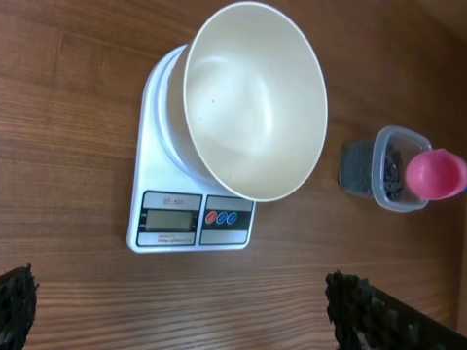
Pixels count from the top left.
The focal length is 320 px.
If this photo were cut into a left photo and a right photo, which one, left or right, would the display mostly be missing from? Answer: right
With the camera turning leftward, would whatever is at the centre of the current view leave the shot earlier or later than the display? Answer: earlier
